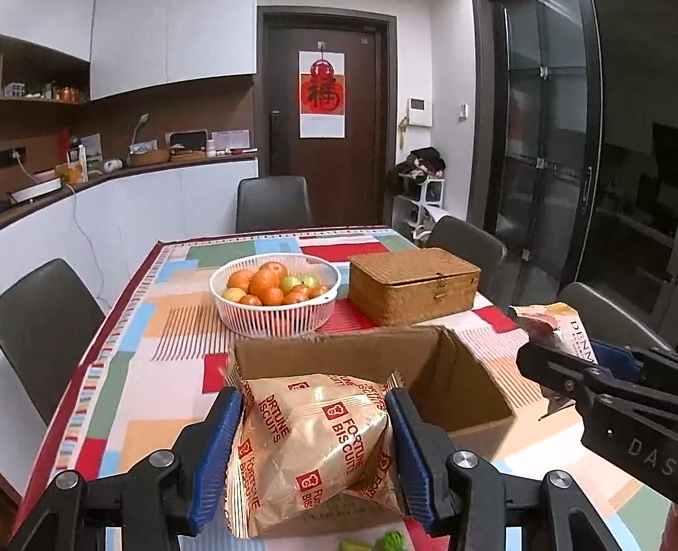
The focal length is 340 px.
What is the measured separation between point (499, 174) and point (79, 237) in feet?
7.436

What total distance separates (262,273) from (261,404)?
1.932 feet

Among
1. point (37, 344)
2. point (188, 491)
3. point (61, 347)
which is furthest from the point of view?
point (61, 347)

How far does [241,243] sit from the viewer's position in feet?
3.578

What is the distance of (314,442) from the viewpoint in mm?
88

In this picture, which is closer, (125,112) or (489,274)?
(489,274)

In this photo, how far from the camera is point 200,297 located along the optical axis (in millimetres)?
728

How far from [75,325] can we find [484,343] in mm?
994

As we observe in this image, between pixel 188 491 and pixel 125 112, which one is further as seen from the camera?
pixel 125 112

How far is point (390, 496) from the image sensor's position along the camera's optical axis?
0.088m

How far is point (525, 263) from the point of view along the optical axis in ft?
5.552

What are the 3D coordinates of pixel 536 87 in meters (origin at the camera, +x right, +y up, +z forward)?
(1.046, 1.008, 1.355)

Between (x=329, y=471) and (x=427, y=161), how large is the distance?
2387mm

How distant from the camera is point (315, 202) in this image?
8.371 feet

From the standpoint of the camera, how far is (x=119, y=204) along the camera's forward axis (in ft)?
5.589

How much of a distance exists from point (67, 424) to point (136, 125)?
2090 mm

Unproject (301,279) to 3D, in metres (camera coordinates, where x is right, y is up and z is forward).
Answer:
(-0.079, -0.007, 0.713)

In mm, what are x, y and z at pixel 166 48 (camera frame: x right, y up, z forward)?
(-934, 1332, 1422)

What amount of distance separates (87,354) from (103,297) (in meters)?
1.195

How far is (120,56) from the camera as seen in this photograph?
4.425 ft

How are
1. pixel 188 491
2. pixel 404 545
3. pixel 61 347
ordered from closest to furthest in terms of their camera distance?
1. pixel 188 491
2. pixel 404 545
3. pixel 61 347

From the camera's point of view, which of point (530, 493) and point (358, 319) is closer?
point (530, 493)

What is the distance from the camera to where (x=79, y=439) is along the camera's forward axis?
32.1 centimetres
